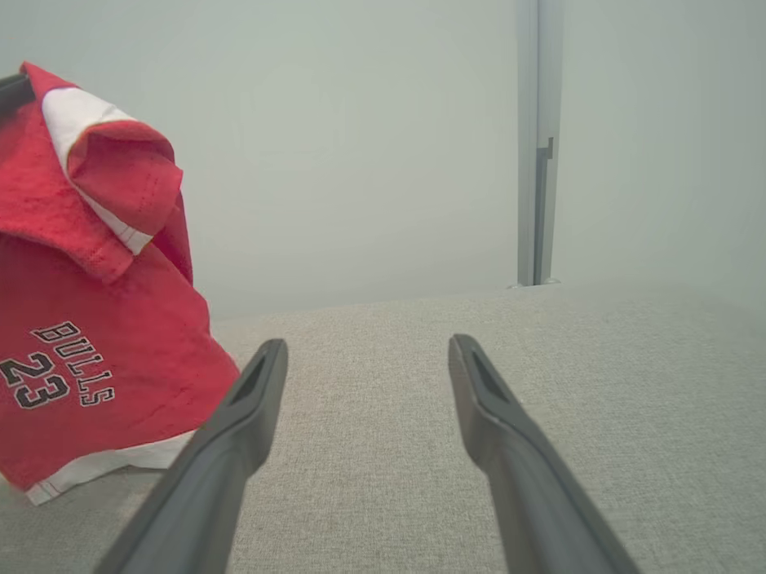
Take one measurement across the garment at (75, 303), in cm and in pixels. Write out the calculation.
Actual size ≈ 22.7 cm
Opposite edges: (19, 108), (122, 466)
Size in the image = √((122 - 19)² + (466 - 108)²) = 373 px
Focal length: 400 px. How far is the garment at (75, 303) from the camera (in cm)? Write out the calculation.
Distance = focal length × actual size / size in the image = 400 × 22.7 / 373 = 24.3 cm
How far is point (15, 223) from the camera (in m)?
0.192
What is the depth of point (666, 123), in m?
0.631
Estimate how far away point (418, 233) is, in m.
0.751
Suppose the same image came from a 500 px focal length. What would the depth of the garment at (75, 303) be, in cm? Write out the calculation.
Distance = focal length × actual size / size in the image = 500 × 22.7 / 373 = 30.4 cm
